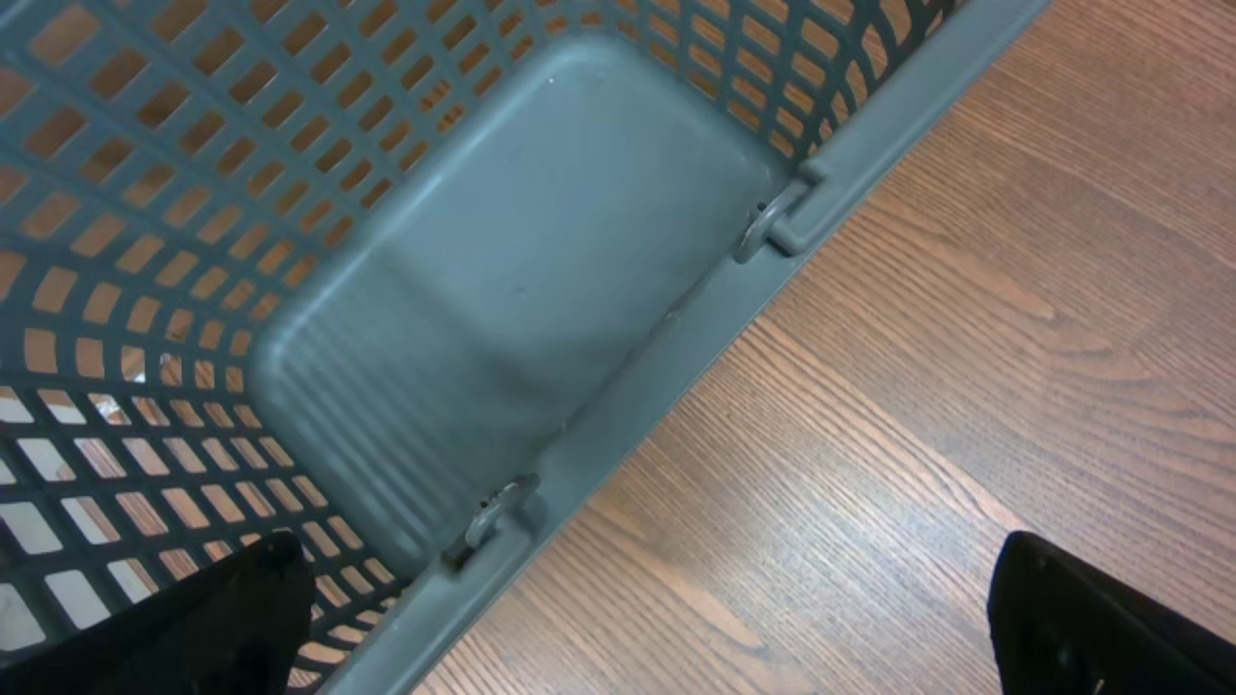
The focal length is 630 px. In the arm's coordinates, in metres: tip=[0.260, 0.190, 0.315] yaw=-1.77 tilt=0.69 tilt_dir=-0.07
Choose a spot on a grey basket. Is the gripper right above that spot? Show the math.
Grey basket: pixel (406, 230)
Going straight down, the gripper lands at: (671, 515)
Error right in the picture ≈ -0.187 m
Error up in the picture ≈ 0.196 m
Picture right, in the arm's axes = (cos(yaw), sin(yaw)) = (cos(-1.77), sin(-1.77)) = (-0.198, -0.980)
Picture up, in the arm's axes = (-sin(yaw), cos(yaw)) = (0.980, -0.198)
Move = error right × picture right + error up × picture up = -0.187 × (-0.198, -0.980) + 0.196 × (0.980, -0.198) = (0.229, 0.144) m
New position = tip + move = (0.260, 0.190) + (0.229, 0.144) = (0.489, 0.334) m
Length of the move = √(0.229² + 0.144²) = 0.271 m
Lined up (within 0.02 m)? 0.271 ≥ 0.02, so no
